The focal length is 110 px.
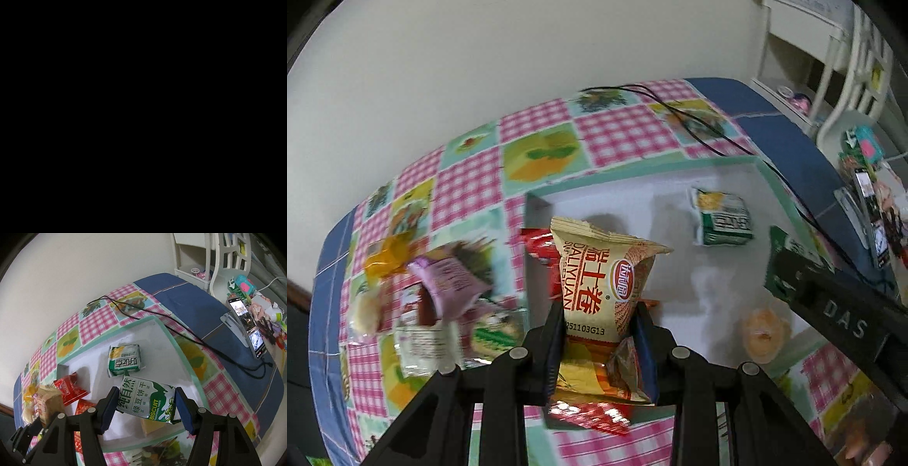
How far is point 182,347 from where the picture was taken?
0.724 ft

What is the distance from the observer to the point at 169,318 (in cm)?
26.0

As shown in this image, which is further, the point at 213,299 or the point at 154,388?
the point at 213,299

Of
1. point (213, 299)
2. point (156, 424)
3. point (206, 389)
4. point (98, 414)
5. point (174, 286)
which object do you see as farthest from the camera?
point (174, 286)

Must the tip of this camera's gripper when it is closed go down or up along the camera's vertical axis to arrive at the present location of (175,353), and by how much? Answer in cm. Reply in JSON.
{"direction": "up", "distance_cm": 4.9}

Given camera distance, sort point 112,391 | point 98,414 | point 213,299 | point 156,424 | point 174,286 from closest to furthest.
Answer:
1. point 98,414
2. point 112,391
3. point 156,424
4. point 213,299
5. point 174,286

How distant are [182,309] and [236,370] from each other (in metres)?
0.207

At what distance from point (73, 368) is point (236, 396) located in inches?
15.23

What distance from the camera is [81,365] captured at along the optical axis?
247 mm

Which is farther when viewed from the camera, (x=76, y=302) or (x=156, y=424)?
(x=76, y=302)

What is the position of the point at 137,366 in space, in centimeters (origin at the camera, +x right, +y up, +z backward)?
(-1.3, -1.2, -19.0)

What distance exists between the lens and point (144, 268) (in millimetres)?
369

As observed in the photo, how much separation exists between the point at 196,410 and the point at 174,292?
0.362m

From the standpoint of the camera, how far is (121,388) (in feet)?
0.358

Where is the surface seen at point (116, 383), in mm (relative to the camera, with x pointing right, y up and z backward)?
(-56, -48, -210)

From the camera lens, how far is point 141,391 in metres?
0.107

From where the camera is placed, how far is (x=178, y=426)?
0.154 m

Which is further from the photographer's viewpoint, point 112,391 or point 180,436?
point 180,436

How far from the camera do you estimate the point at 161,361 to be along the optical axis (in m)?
0.212

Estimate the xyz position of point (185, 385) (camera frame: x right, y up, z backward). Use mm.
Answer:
(71, -46, -182)

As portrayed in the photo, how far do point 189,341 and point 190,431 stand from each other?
197 mm

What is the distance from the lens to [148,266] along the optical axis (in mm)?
371

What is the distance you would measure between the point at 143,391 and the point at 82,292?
1.488 feet

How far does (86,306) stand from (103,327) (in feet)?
0.621

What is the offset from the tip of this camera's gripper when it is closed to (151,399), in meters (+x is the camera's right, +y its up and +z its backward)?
(0.005, -0.003, 0.025)

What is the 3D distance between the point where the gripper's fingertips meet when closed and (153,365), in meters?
0.088

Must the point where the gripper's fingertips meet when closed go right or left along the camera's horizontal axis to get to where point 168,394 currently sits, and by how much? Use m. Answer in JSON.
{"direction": "right", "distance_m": 0.022}
